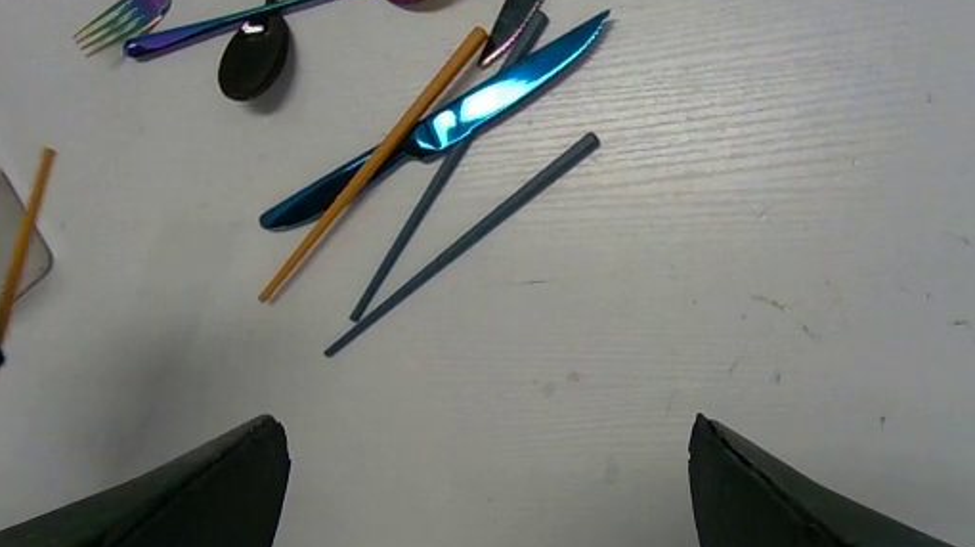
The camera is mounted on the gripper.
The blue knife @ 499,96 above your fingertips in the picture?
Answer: yes
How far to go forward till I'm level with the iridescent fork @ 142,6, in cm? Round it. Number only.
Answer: 34
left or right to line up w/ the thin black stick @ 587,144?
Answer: right
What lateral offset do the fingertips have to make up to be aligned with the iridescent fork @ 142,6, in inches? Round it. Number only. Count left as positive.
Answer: 8
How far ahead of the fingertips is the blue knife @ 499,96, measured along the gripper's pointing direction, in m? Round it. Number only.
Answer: 0.26
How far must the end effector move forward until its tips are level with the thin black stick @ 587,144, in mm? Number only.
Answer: 233
